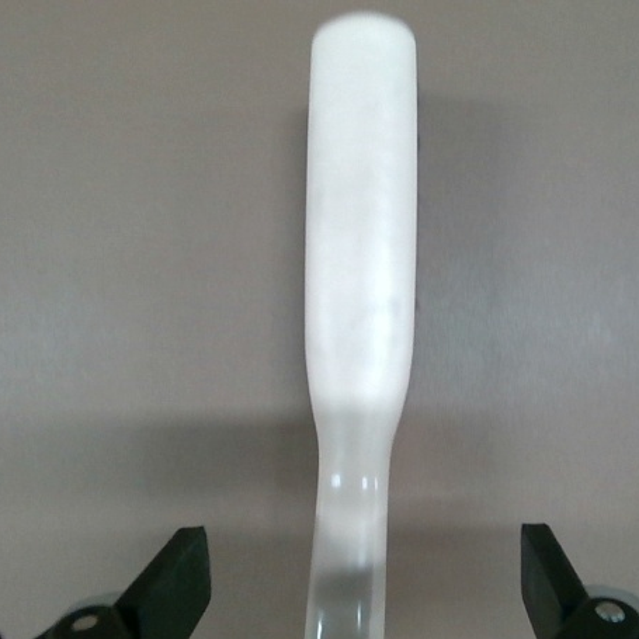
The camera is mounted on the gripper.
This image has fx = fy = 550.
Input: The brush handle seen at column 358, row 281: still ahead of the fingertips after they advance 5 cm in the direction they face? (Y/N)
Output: N
